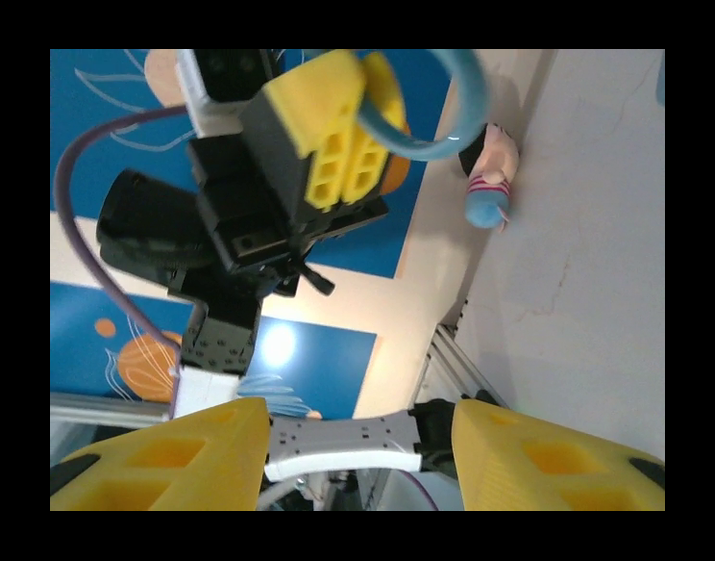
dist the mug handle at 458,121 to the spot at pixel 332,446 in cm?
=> 42.6
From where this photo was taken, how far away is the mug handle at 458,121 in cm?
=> 12.3
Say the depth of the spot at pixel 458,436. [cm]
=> 8.9
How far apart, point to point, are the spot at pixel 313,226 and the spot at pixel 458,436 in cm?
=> 12.3
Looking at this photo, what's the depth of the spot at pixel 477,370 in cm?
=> 63.9
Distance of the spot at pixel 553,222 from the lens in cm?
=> 52.8
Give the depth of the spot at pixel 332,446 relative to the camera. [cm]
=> 45.8
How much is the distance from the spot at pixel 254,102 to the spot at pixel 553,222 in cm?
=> 48.6
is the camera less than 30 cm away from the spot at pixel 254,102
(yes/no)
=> Yes.
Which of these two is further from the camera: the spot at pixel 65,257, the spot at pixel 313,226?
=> spot at pixel 65,257
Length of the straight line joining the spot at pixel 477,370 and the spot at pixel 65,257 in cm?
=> 73.7
